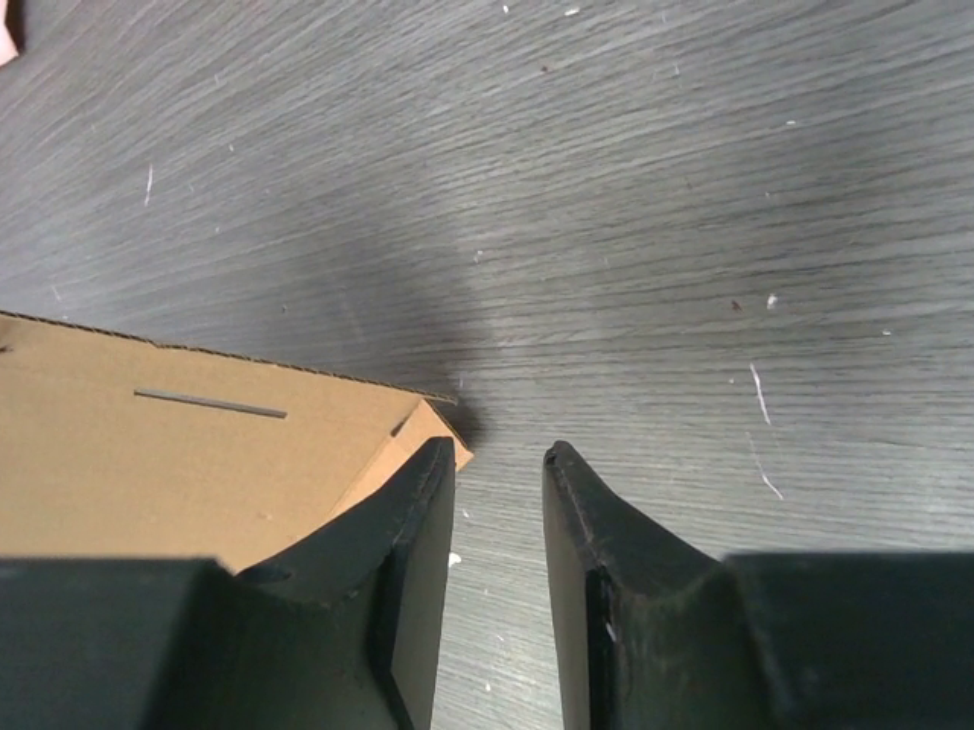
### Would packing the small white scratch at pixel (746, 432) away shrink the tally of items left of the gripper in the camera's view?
No

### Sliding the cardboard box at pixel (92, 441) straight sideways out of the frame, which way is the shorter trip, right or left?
Left

